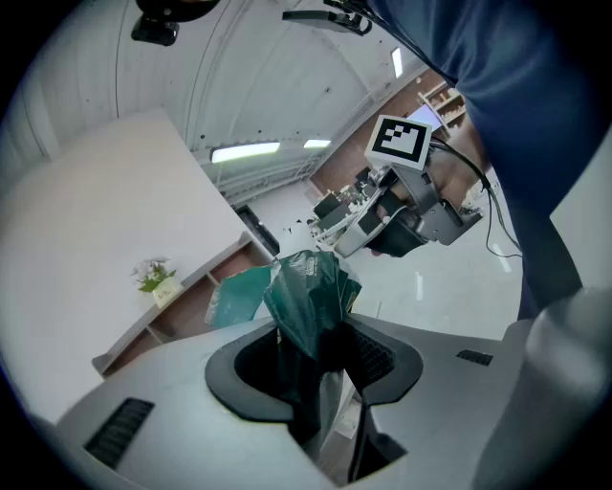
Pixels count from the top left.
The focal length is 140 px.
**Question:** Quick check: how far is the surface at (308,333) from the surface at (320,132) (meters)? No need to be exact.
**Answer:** 4.40 m

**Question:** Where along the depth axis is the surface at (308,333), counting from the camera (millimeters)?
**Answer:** 82 mm

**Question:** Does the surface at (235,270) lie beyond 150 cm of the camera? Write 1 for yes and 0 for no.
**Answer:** 0

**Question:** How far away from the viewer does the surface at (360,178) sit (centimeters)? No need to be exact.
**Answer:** 391 cm

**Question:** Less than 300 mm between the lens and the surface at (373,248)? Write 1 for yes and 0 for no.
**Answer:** 1

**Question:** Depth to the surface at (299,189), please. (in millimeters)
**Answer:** 4486 mm

